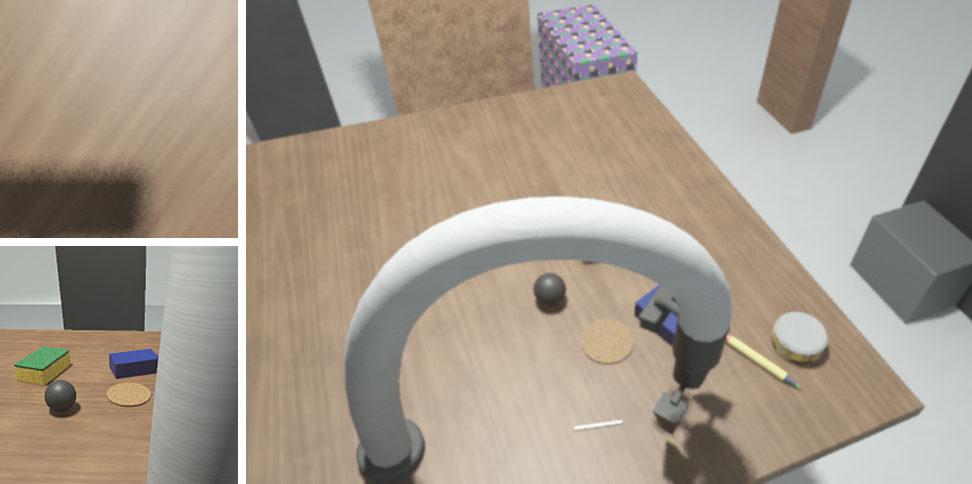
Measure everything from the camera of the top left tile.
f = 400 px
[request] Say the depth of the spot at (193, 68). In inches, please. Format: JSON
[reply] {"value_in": 6.7}
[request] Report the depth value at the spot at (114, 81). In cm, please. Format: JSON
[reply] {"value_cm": 17.0}
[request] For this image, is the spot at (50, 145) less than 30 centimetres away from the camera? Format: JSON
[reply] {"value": true}
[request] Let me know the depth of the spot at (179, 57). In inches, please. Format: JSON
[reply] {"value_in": 6.6}
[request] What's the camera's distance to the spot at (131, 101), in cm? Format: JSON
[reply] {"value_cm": 17.0}
